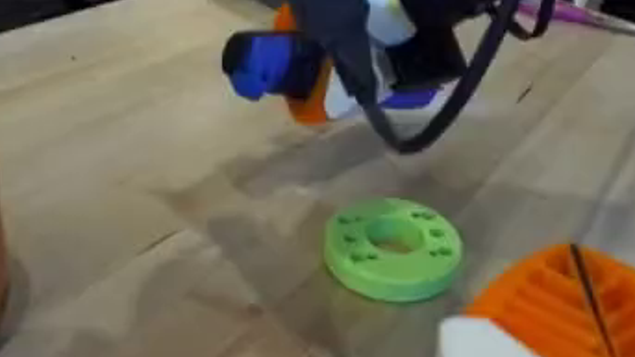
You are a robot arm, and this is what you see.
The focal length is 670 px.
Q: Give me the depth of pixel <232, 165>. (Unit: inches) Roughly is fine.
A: Somewhere near 20 inches.
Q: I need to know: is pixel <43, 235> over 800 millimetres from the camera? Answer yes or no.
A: No
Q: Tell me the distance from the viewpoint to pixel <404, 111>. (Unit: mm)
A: Its depth is about 616 millimetres.
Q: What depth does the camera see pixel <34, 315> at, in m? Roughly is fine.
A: About 0.38 metres.
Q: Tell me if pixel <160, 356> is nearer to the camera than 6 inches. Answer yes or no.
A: No
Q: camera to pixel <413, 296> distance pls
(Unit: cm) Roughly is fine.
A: Close to 40 centimetres.
